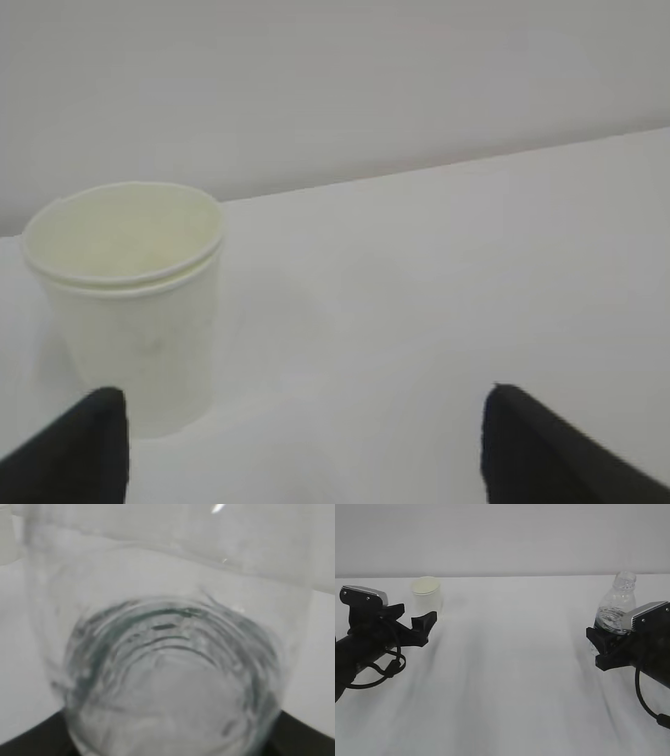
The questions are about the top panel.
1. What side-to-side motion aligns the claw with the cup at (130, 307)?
Left by 5.8 centimetres
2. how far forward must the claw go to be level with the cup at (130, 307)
Around 8.2 centimetres
